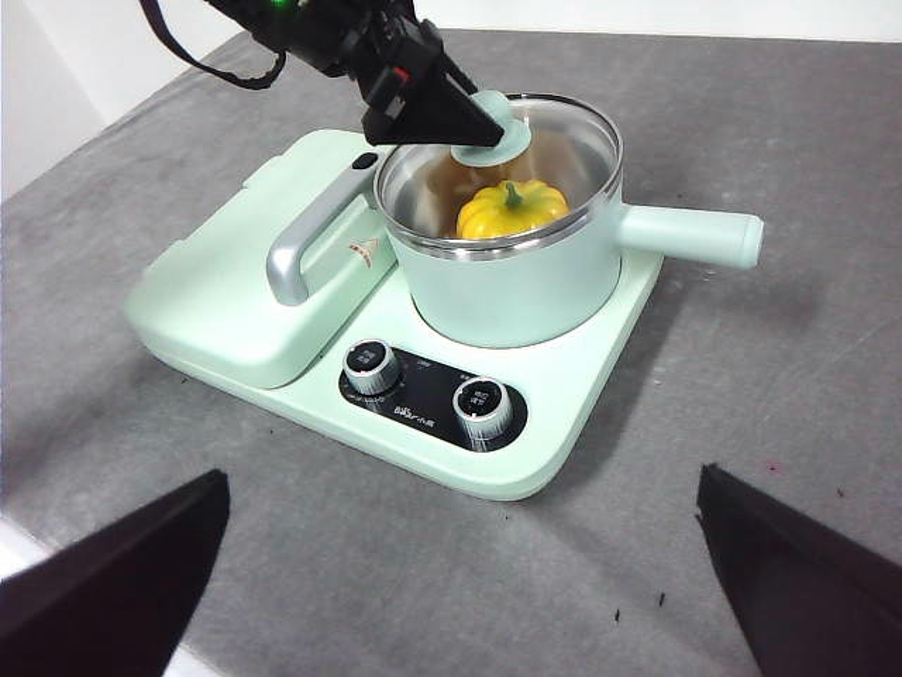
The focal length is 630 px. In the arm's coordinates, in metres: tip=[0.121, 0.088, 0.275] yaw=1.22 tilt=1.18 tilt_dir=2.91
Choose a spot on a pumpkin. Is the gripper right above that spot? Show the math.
Pumpkin: pixel (508, 210)
Spot straight below the gripper: below the image
Gap right in the image ≈ -0.006 m
Gap up in the image ≈ 0.302 m
Image right, in the arm's axes = (cos(yaw), sin(yaw)) = (cos(1.22), sin(1.22)) = (0.344, 0.939)
Image up, in the arm's axes = (-sin(yaw), cos(yaw)) = (-0.939, 0.344)
Move = gap right × image right + gap up × image up = -0.006 × (0.344, 0.939) + 0.302 × (-0.939, 0.344) = (-0.286, 0.098) m
Goal = tip + move = (0.121, 0.088) + (-0.286, 0.098) = (-0.165, 0.186) m
Length of the move = √((-0.286)² + 0.098²) = 0.302 m
Lined up (within 0.02 m)? 0.302 ≥ 0.02, so no
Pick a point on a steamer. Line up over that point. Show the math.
Steamer: pixel (522, 291)
Spot straight below the gripper: below the image
Gap right in the image ≈ -0.003 m
Gap up in the image ≈ 0.224 m
Image right, in the arm's axes = (cos(yaw), sin(yaw)) = (cos(1.22), sin(1.22)) = (0.344, 0.939)
Image up, in the arm's axes = (-sin(yaw), cos(yaw)) = (-0.939, 0.344)
Move = gap right × image right + gap up × image up = -0.003 × (0.344, 0.939) + 0.224 × (-0.939, 0.344) = (-0.211, 0.074) m
Goal = tip + move = (0.121, 0.088) + (-0.211, 0.074) = (-0.090, 0.162) m
Length of the move = √((-0.211)² + 0.074²) = 0.224 m
Lined up before the move (within 0.02 m)? 0.224 ≥ 0.02, so no
